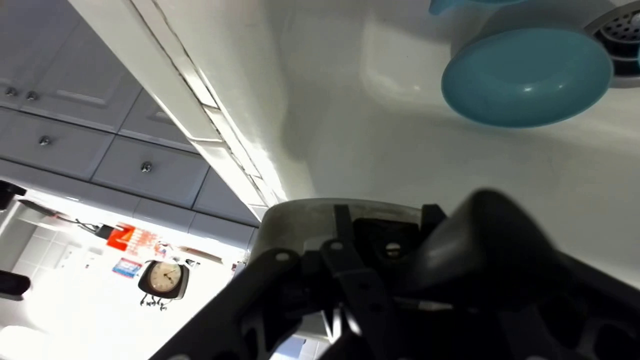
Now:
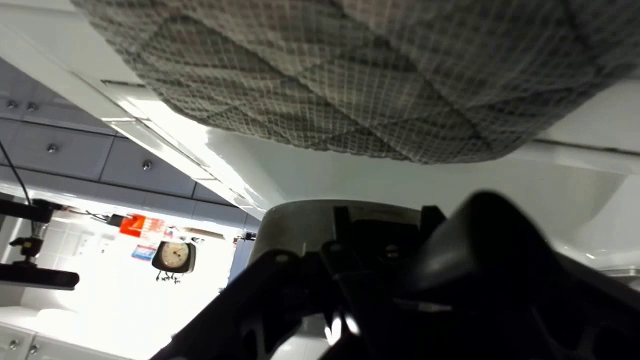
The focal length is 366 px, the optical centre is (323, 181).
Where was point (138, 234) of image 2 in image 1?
[125, 247]
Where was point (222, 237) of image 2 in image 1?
[220, 261]
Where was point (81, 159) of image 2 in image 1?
[75, 155]
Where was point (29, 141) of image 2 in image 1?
[22, 132]
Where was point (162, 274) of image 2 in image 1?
[147, 298]
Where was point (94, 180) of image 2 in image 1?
[85, 180]
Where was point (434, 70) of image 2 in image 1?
out of view
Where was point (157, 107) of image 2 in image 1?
out of view
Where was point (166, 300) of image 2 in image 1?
[148, 329]
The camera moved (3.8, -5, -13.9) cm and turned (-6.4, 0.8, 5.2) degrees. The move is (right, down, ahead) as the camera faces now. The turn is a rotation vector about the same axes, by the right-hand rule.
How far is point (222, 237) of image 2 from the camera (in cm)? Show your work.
In image 1: (220, 261)
Lens distortion: small
With the camera's turn undone = (220, 261) rotated by (6.4, -0.8, -5.2) degrees = (222, 228)
Parallax in y = 228 − 237 = -9 px, too small to triangulate
Estimated depth ≈ 145.9 cm
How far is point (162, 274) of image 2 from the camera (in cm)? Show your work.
In image 1: (147, 298)
Lens distortion: small
With the camera's turn undone = (147, 298) rotated by (6.4, -0.8, -5.2) degrees = (156, 270)
Parallax in x = 156 − 162 = -6 px, too small to triangulate
Estimated depth ≈ 157.5 cm
